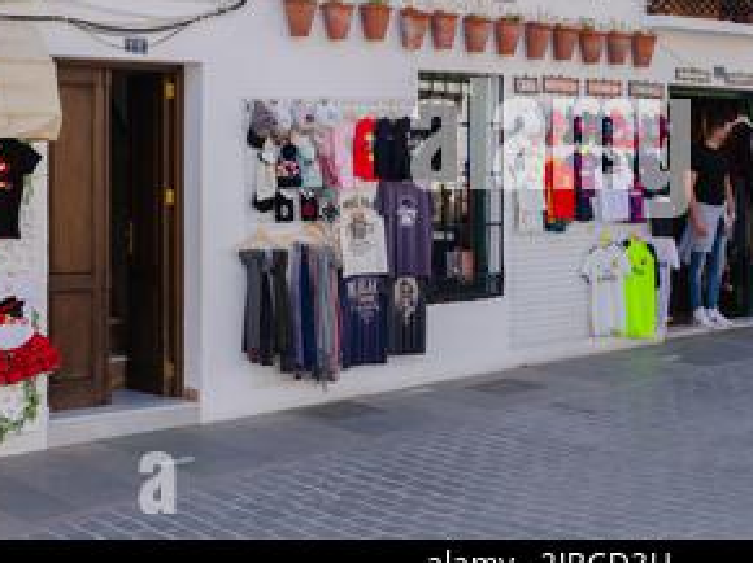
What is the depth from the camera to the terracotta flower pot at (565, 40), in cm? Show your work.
Opposite edges: (563, 24), (563, 60)
Physical span across the line of sight ≈ 31.7 cm
Span in the image = 60 − 24 = 36 px
Focal length ≈ 1330 px
Depth = focal length × physical span / span in the image = 1330 × 31.7 / 36 = 1171.1 cm
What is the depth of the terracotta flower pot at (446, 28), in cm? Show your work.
Opposite edges: (444, 11), (444, 50)
Physical span across the line of sight ≈ 30.8 cm
Span in the image = 50 − 11 = 39 px
Depth = focal length × physical span / span in the image = 1330 × 30.8 / 39 = 1050.4 cm
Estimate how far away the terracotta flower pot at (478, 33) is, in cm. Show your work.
Opposite edges: (476, 15), (476, 53)
Physical span across the line of sight ≈ 31.2 cm
Span in the image = 53 − 15 = 38 px
Depth = focal length × physical span / span in the image = 1330 × 31.2 / 38 = 1092.0 cm
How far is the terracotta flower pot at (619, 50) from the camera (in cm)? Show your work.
Opposite edges: (616, 30), (616, 65)
Physical span across the line of sight ≈ 31.5 cm
Span in the image = 65 − 30 = 35 px
Depth = focal length × physical span / span in the image = 1330 × 31.5 / 35 = 1197.0 cm
